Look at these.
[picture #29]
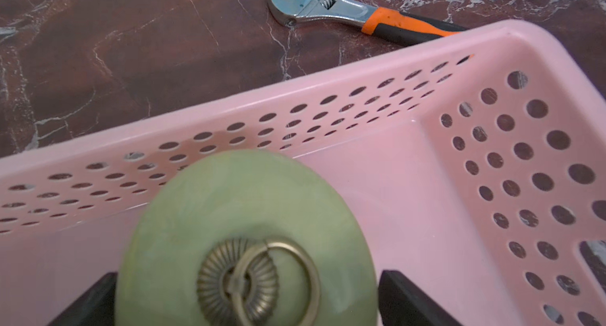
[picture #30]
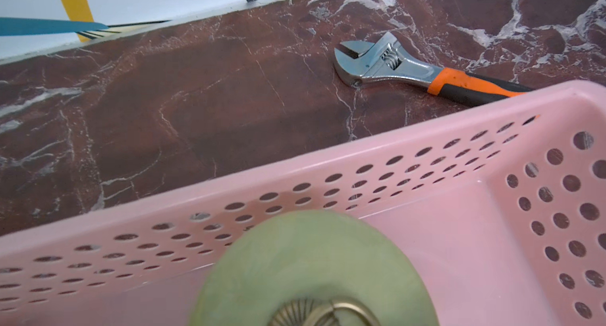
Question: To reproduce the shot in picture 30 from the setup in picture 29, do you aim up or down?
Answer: Up

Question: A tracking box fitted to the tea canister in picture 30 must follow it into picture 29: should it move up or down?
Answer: Up

